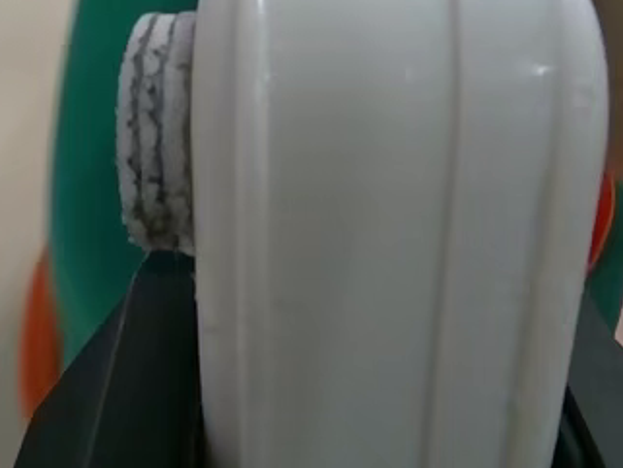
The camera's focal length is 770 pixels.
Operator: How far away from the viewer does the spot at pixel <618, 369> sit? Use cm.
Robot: 6.9 cm.
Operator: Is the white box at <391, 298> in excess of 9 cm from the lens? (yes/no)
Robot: No.
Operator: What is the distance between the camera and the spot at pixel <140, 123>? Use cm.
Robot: 6.7 cm.
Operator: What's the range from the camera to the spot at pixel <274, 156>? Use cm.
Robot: 5.7 cm.
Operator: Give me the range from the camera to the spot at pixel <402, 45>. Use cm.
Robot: 5.8 cm.
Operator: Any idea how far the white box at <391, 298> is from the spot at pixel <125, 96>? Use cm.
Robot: 3.0 cm.
